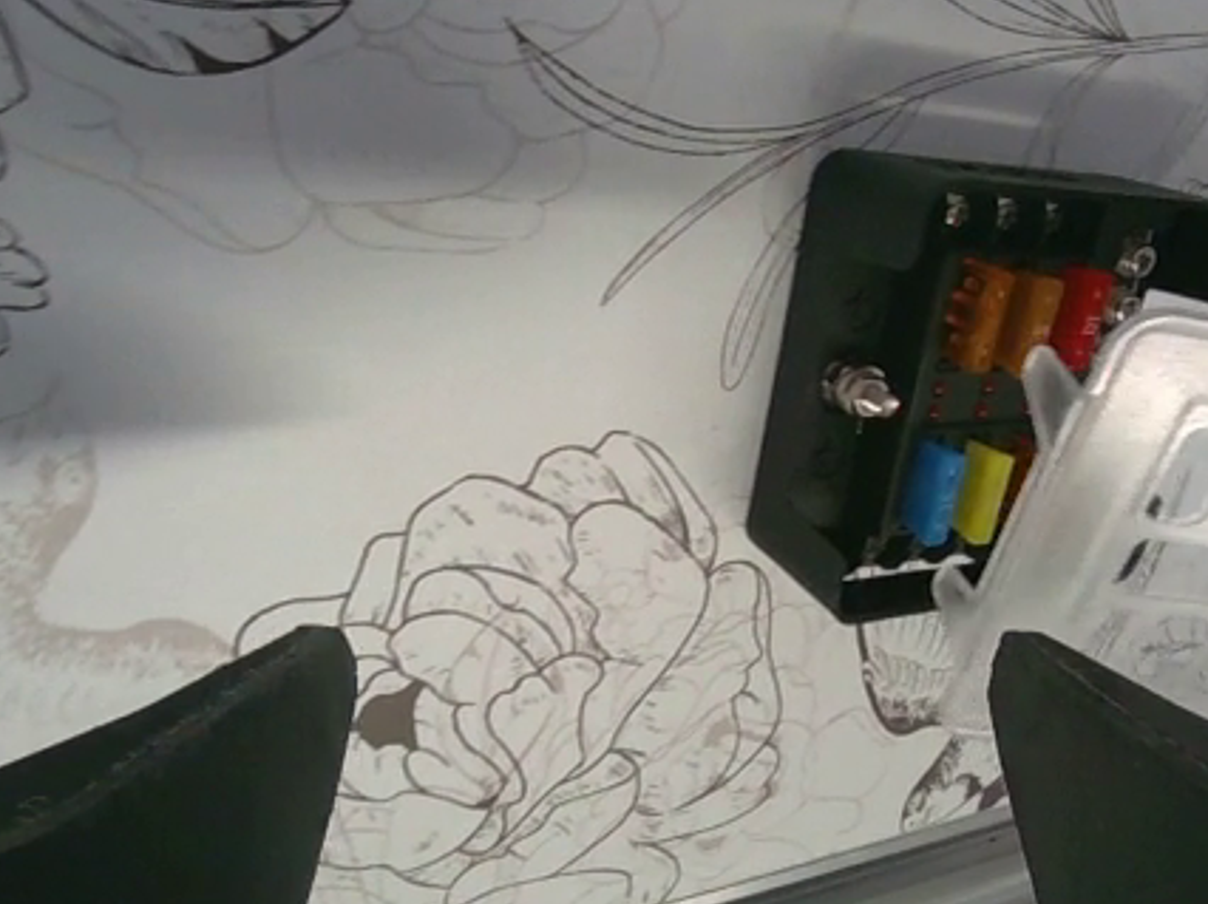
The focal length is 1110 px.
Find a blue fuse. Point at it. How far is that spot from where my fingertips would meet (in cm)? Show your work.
Where the fingertips would meet: at (635, 650), depth ~ 15.0 cm
Blue fuse: at (937, 477), depth ~ 21.1 cm
Forward = object depth - fingertip depth = 21.1 - 15.0 = 6.1 cm
Right of the fingertips ~ 5.5 cm
Down from the fingertips ~ -2.5 cm
Total distance = sqrt(forward**2 + right**2 + down**2) = sqrt(6.1**2 + 5.5**2 + (-2.5)**2) = 8.6 cm
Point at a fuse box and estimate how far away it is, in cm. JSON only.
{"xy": [937, 270], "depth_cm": 19.5}
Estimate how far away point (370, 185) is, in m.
0.17
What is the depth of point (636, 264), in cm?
19.8
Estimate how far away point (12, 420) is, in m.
0.16
